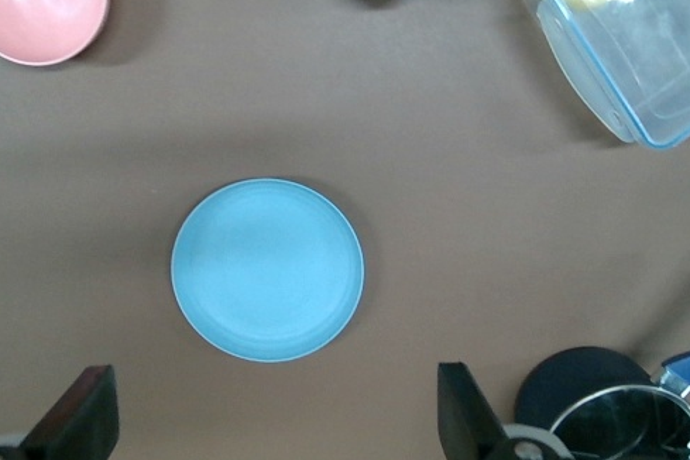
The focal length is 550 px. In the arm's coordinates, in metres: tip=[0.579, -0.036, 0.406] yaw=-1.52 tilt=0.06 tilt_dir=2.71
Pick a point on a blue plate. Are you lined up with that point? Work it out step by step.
Blue plate: at (265, 263)
Going straight down, the gripper lands at: (311, 165)
Gap right in the picture ~ -0.050 m
Gap up in the picture ~ -0.105 m
Picture right, in the arm's axes = (cos(yaw), sin(yaw)) = (cos(-1.52), sin(-1.52)) = (0.051, -0.999)
Picture up, in the arm's axes = (-sin(yaw), cos(yaw)) = (0.999, 0.051)
Move = gap right * picture right + gap up * picture up = -0.050 * (0.051, -0.999) + (-0.105) * (0.999, 0.051) = (-0.107, 0.045) m
Target = tip + move = (0.579, -0.036) + (-0.107, 0.045) = (0.472, 0.009) m
Length of the move = sqrt((-0.107)**2 + 0.045**2) = 0.116 m
Lined up (within 0.02 m)? 0.116 >= 0.02, so no
